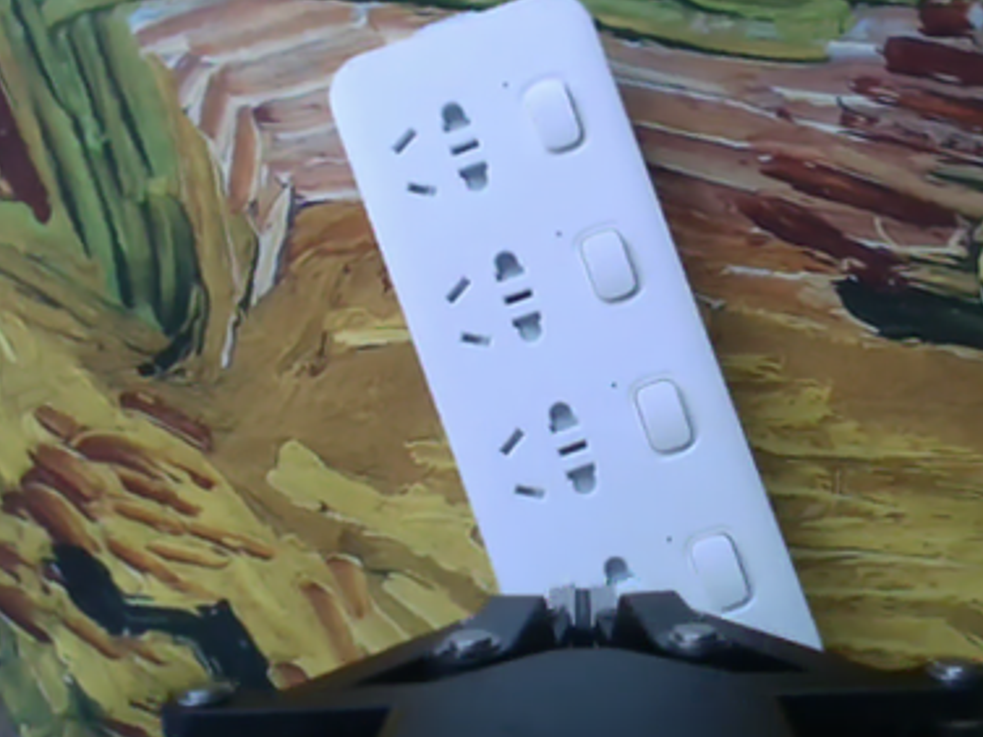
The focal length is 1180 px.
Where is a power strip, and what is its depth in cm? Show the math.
Position in the image: (581, 395)
Edges: (438, 403), (696, 308)
Apparent span = √((696 − 438)² + (403 − 308)²) = 275 px
Actual span ≈ 7.0 cm
Distance = focal length × actual span / apparent span = 1180 × 7.0 / 275 = 30.0 cm
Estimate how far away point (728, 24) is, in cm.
33.5
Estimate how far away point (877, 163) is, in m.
0.333
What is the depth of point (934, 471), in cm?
32.8
